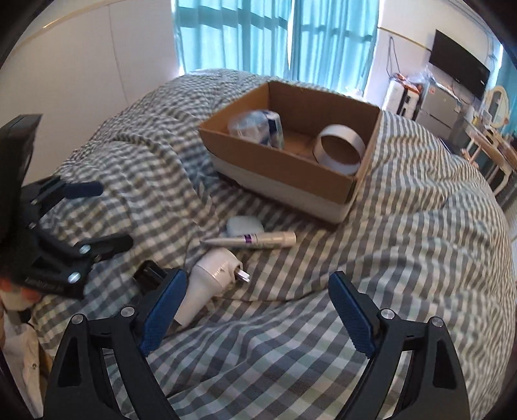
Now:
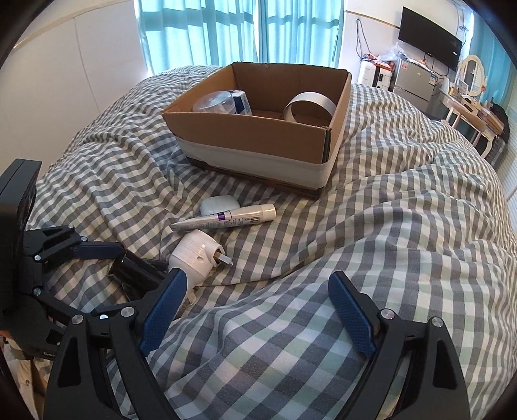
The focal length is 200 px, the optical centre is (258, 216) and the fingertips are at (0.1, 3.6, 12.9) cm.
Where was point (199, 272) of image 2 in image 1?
[220, 284]
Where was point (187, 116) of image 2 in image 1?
[223, 138]
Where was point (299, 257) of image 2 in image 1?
[311, 285]
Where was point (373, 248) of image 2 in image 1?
[375, 289]
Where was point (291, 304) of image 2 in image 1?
[303, 328]
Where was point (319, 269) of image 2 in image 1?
[327, 300]
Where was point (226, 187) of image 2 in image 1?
[251, 207]
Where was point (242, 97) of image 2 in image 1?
[276, 121]
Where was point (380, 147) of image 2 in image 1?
[399, 186]
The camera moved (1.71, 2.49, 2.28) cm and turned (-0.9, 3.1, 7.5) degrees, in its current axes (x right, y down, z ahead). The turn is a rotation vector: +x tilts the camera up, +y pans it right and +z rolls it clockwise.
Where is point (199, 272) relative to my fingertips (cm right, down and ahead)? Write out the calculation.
Match in image 1: (220, 284)
Lens distortion: too large to triangulate
Estimated depth ≈ 17.6 cm
Right of the camera ≈ -5.5 cm
Down from the camera ≈ 5.2 cm
From the fingertips = (right, down, depth) − fingertips = (-5.5, 5.2, 17.6) − (0.1, 3.6, 12.9) = (-5.6, 1.6, 4.7) cm
Between the fingers? no
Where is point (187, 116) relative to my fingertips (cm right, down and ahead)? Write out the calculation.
Match in image 1: (223, 138)
Lens distortion: too large to triangulate
Estimated depth ≈ 20.5 cm
Right of the camera ≈ -8.3 cm
Down from the camera ≈ -11.8 cm
From the fingertips = (right, down, depth) − fingertips = (-8.3, -11.8, 20.5) − (0.1, 3.6, 12.9) = (-8.4, -15.4, 7.6) cm
Between the fingers? no
